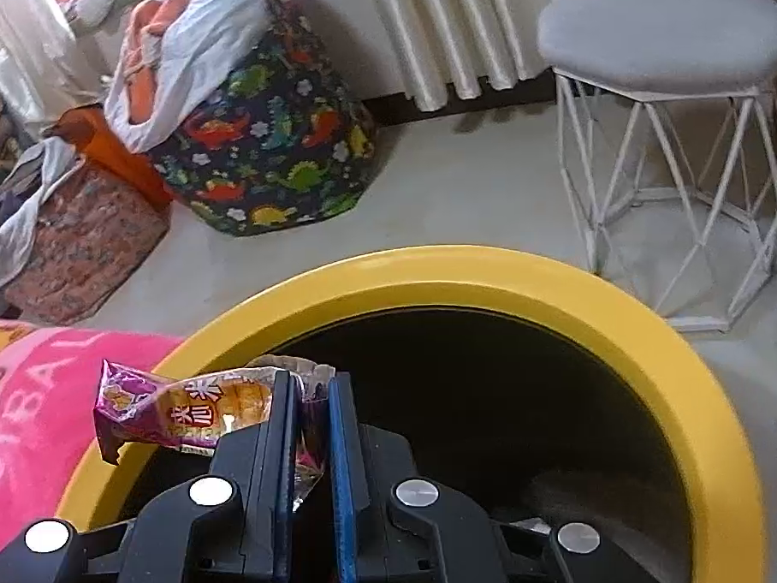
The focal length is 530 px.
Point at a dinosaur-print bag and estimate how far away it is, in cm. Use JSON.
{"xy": [274, 151], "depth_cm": 112.5}
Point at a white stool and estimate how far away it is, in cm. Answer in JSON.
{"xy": [655, 39], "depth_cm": 44.7}
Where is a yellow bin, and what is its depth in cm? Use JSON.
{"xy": [512, 368], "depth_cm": 22.0}
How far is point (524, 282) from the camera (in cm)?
20.1
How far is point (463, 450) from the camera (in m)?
0.27
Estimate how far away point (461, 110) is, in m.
1.33
